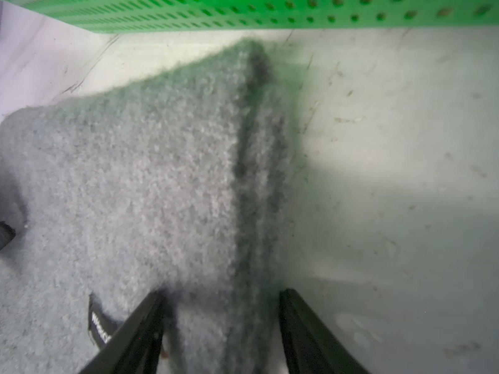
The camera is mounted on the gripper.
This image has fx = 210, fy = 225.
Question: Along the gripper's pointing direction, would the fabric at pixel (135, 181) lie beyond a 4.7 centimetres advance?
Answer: No.

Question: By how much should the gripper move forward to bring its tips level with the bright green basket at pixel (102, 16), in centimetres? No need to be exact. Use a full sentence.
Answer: Along the gripper's pointing direction, the bright green basket at pixel (102, 16) lies ahead of the fingertips by 11 centimetres.

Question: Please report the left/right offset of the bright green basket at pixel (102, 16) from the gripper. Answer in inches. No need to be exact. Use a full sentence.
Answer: The sideways correction needed to align the end effector with the bright green basket at pixel (102, 16) is 3 inches to the left.

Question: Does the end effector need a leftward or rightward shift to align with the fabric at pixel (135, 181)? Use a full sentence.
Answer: To grasp the fabric at pixel (135, 181), the jaws have to slide left.

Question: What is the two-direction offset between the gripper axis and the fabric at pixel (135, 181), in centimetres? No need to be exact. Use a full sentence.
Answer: Aligning the claw with the fabric at pixel (135, 181) in the gripper's own frame takes 4 centimetres to the left and 5 centimetres up.

